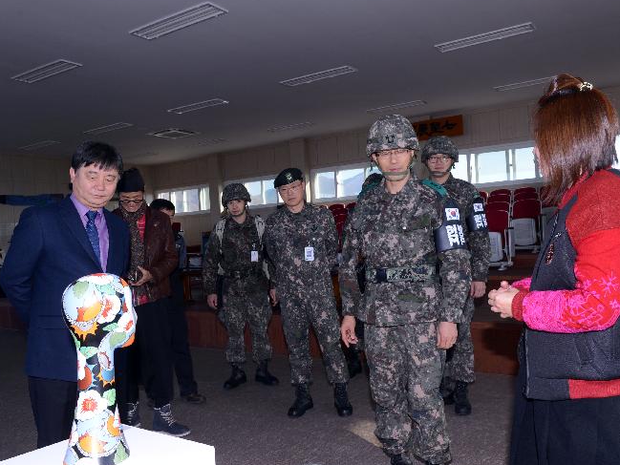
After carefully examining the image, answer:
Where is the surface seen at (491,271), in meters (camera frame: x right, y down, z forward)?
(2.17, 0.47, 6.66)

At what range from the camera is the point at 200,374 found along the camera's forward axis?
5.00 m

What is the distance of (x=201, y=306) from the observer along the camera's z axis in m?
6.99

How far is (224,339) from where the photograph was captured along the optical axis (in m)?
6.17

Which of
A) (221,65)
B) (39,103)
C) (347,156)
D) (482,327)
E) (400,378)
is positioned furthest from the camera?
(347,156)

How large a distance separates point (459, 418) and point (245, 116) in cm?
869

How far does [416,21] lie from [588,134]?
573cm

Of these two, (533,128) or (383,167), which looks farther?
(383,167)

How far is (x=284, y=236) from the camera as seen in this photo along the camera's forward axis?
373 cm

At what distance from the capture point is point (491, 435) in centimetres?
303

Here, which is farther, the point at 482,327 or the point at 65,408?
the point at 482,327

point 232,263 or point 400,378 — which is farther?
point 232,263

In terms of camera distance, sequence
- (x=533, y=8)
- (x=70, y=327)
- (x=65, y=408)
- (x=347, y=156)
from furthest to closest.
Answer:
(x=347, y=156) > (x=533, y=8) > (x=65, y=408) > (x=70, y=327)

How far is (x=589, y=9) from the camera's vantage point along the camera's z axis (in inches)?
247

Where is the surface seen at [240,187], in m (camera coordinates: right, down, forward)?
(-0.54, -0.35, 4.38)

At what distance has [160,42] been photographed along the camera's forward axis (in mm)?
6628

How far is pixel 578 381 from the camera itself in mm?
1210

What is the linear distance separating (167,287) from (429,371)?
6.01 feet

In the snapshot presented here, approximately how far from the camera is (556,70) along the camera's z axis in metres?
8.80

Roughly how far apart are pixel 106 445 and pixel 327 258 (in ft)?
8.41

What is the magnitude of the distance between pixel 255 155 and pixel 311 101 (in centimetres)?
530

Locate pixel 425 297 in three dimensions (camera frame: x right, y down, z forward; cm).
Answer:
(48, 27, 229)

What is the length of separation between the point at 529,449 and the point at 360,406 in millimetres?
2514
